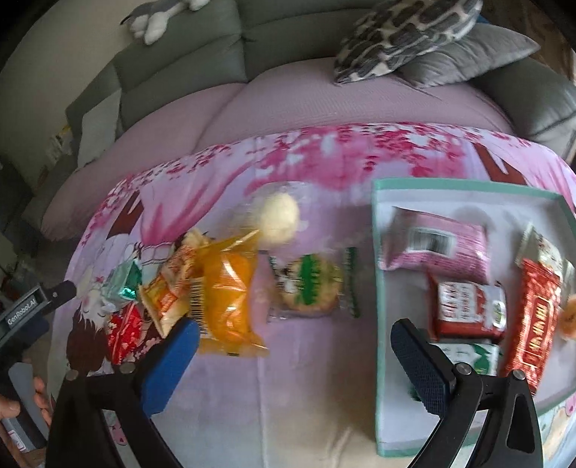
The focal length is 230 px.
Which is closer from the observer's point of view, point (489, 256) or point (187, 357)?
point (187, 357)

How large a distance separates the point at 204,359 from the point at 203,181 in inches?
9.85

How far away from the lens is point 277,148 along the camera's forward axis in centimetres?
32.7

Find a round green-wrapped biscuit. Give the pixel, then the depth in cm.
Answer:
(308, 287), 17.4 cm

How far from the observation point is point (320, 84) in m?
0.43

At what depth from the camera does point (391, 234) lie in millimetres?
171

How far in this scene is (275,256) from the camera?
0.722 ft

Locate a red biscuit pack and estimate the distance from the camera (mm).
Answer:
[468,309], 121 mm

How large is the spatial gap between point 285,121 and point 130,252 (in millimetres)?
338

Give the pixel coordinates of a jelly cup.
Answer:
(573, 317)

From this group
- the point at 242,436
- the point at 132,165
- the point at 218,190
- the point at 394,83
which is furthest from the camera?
the point at 132,165

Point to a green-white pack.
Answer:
(472, 356)

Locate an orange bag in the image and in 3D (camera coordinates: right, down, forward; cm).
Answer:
(227, 291), at (-4.5, 4.2, 16.1)

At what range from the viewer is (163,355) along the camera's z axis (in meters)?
0.07

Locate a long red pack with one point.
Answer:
[534, 324]

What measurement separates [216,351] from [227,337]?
0.03 m

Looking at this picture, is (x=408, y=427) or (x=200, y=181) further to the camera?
(x=200, y=181)

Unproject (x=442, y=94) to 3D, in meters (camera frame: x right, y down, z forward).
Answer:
(0.306, -0.291, 0.325)

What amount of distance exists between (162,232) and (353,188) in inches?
10.03

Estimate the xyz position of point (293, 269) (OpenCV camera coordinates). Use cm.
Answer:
(0.4, 2.9, 18.7)

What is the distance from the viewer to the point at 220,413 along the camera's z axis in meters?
0.15

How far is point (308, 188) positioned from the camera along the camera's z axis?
0.26 m

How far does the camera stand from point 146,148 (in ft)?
1.88
